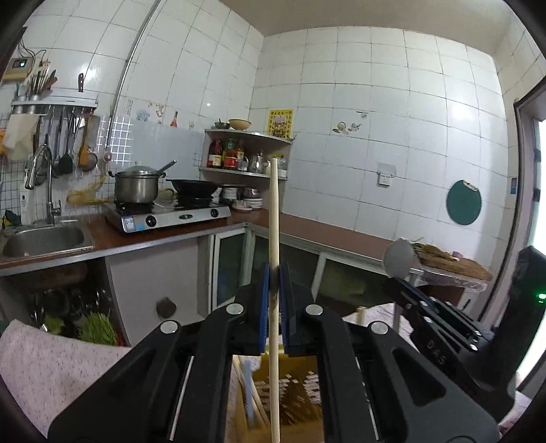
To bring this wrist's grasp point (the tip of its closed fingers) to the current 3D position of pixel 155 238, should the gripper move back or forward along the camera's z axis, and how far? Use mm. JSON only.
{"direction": "forward", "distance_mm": 691}

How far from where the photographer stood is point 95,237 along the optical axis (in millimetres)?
664

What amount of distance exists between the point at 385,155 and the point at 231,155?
123.6 centimetres

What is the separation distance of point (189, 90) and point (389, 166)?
5.431 feet

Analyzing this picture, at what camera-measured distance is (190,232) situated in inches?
38.97

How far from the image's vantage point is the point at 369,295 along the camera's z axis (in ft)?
3.49

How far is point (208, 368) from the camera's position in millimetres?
45

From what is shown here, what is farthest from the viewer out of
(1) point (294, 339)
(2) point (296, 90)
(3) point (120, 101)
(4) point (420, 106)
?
(2) point (296, 90)

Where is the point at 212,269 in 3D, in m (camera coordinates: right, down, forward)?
(-0.355, 0.311, 1.192)

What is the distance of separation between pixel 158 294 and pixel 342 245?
3.436 feet

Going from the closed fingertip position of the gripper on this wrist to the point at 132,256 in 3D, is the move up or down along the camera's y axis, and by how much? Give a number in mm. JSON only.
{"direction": "down", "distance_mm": 136}

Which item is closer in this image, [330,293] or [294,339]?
[294,339]

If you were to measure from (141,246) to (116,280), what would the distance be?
0.677 ft

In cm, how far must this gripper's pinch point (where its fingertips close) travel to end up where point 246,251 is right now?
131.2

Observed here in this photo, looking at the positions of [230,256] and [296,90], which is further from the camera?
[296,90]

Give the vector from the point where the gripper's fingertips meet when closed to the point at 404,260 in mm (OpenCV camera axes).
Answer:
(125, 7, 38)

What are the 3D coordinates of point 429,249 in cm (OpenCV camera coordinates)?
(106.0, 21.6, 112.6)

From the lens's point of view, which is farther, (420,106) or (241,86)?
(241,86)

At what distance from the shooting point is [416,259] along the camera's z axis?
1020mm

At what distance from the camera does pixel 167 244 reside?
0.95m

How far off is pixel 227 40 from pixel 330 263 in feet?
6.84

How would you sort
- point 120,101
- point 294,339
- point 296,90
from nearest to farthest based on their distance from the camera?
point 294,339, point 120,101, point 296,90

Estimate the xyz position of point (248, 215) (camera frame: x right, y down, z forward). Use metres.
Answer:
(-0.184, -0.014, 1.610)

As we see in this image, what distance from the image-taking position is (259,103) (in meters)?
1.92

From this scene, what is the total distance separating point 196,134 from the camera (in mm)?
1529

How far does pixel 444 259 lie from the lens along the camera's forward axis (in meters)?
1.04

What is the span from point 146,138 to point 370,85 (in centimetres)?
177.7
